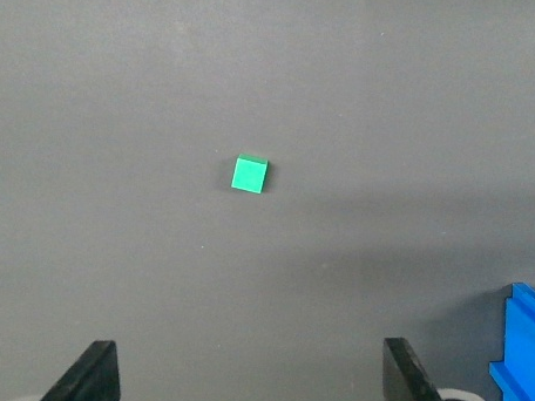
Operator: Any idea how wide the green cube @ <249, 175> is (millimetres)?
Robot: In reality, the green cube @ <249, 175> is 35mm wide.
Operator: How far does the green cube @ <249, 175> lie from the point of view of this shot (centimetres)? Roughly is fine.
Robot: In camera coordinates, the green cube @ <249, 175> has a depth of 54cm.
